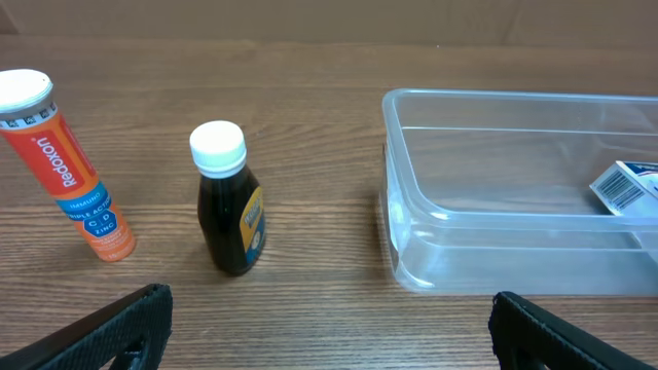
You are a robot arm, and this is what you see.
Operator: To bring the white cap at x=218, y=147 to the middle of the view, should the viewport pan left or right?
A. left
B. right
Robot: A
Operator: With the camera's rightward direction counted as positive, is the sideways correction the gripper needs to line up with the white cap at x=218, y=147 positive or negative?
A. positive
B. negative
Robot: B
